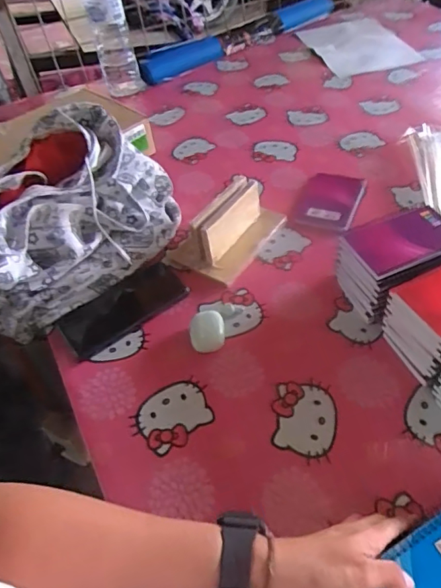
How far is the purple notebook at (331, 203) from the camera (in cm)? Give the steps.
Edge pixels: (297, 194), (359, 206)
True span ≈ 10.1 cm
Apparent span = √((359 - 297)² + (206 - 194)²) = 63 px
Focal length ≈ 500 px
Depth = focal length × true span / apparent span = 500 × 10.1 / 63 = 80.2 cm
